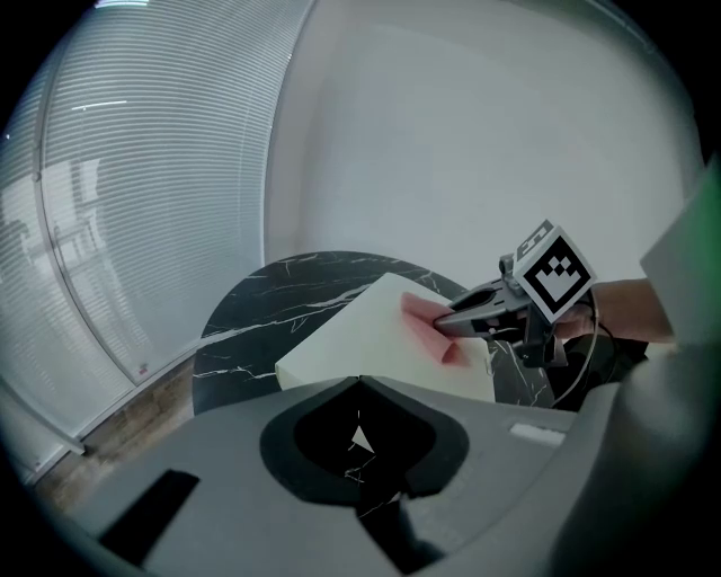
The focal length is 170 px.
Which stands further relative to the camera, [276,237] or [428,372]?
[276,237]

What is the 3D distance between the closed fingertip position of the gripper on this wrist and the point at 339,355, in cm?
7.9

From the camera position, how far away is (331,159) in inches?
36.10

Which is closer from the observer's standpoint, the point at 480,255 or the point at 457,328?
the point at 457,328

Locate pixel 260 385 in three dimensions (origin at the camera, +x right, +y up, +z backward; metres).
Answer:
(-0.124, -0.121, -0.179)

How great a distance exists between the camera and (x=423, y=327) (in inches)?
9.21

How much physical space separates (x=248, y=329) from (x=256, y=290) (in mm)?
118

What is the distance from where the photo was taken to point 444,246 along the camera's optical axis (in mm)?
848

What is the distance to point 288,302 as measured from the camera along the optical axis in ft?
1.08

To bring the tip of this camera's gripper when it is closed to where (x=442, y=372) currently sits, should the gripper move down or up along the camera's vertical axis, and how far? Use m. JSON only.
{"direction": "down", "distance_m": 0.050}

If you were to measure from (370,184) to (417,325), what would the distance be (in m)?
0.93

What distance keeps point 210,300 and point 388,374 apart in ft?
3.73

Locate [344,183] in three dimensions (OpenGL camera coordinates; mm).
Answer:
(-96, 666, -952)

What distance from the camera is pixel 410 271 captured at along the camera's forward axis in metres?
0.64

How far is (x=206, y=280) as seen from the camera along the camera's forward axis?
0.77 metres

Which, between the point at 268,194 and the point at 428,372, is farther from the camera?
the point at 268,194

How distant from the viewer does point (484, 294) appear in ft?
0.68

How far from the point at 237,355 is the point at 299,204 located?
118.6cm

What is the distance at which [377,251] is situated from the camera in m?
1.04

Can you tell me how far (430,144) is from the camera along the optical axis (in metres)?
0.67

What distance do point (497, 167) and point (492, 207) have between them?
8.10 inches

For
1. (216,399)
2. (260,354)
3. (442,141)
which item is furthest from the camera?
(442,141)

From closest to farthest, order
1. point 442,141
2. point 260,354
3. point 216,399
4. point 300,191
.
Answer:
point 216,399, point 260,354, point 442,141, point 300,191

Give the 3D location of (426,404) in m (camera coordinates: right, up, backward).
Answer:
(0.028, -0.049, -0.062)

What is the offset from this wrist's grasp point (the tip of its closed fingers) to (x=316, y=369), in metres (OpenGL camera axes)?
(-0.052, -0.026, -0.050)

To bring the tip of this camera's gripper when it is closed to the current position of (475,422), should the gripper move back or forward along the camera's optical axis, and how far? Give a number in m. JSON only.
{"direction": "back", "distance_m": 0.066}

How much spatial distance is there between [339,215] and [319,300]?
34.11 inches
